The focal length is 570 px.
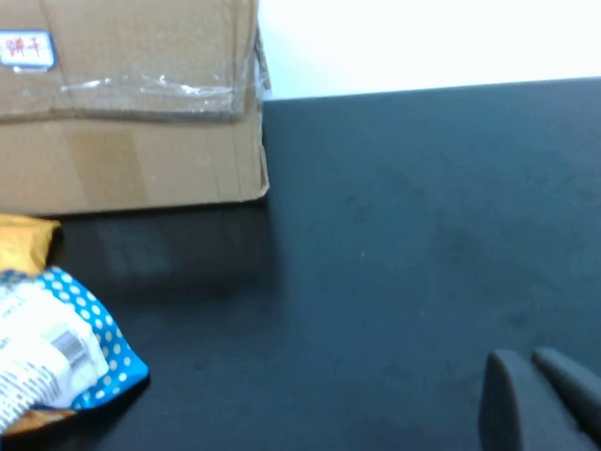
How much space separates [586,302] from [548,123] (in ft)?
0.830

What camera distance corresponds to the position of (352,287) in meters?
0.435

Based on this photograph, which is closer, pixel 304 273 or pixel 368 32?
pixel 304 273

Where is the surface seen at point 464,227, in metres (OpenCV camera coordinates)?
(0.140, -0.009, 0.483)

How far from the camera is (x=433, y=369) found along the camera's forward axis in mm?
380

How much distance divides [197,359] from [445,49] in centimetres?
49.0

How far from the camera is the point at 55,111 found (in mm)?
424

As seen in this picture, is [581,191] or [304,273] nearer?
[304,273]

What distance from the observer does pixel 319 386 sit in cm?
37.3

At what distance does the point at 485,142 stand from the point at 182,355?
371mm

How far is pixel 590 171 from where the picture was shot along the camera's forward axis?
53.9 centimetres

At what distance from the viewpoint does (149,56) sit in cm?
39.5

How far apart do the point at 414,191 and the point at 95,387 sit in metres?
0.315

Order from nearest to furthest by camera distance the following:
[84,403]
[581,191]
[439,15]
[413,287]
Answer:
[84,403]
[413,287]
[581,191]
[439,15]

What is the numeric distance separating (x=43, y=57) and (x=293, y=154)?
0.247 metres

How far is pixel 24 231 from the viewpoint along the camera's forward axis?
45.7cm

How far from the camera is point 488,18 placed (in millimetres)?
664

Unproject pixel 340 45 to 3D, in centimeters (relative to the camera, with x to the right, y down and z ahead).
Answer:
(4.8, -22.5, 66.6)

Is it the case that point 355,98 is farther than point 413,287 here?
Yes

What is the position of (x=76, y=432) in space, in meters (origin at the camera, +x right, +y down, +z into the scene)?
(-0.137, 0.120, 0.354)

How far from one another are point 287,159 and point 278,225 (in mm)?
101

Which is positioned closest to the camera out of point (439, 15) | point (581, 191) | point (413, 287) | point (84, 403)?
point (84, 403)

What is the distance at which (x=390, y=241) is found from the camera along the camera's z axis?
0.472m
